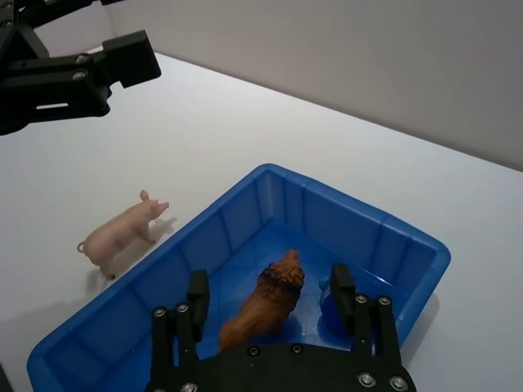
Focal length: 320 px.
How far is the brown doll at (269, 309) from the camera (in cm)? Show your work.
True size ≈ 3.2 cm
Edge pixels: (250, 296), (285, 321)
Size in the image = √((285 − 250)² + (321 − 296)²) = 43 px
Distance = focal length × true size / size in the image = 320 × 3.2 / 43 = 23.8 cm
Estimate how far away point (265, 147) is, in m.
0.457
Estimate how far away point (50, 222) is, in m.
0.396
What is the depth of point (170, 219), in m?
0.378
